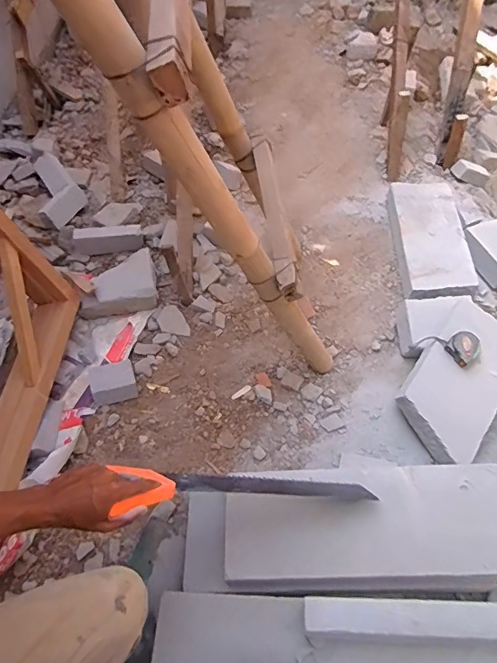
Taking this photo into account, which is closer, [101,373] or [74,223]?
[101,373]

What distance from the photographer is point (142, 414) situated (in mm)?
1194

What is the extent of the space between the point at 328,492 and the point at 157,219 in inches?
44.94

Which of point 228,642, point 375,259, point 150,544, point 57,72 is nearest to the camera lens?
point 228,642

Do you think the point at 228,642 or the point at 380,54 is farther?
the point at 380,54

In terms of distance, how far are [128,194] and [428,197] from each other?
107.6cm

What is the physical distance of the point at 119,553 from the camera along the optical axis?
1.010m

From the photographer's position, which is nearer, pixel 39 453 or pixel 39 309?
pixel 39 453

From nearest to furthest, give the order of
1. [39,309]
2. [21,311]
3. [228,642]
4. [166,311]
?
[228,642], [21,311], [39,309], [166,311]

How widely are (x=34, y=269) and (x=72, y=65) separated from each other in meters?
1.669

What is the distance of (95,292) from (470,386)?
1.030 m

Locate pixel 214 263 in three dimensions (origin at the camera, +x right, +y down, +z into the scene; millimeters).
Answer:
(-110, -219, 1464)

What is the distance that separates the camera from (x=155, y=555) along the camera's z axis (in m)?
0.988

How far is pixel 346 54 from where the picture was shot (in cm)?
232.0

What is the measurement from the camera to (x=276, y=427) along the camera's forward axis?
118.1cm

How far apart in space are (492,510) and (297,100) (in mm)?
1773

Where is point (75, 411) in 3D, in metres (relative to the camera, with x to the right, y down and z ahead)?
(-0.442, 0.205, 1.170)

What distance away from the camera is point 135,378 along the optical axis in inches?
48.24

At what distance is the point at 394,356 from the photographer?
1.294 metres

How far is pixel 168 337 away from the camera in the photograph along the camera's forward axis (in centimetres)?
132.5

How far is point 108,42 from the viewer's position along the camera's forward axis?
514 millimetres

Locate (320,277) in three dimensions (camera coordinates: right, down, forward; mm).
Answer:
(233, -173, 1473)

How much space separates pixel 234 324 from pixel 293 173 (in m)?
0.751
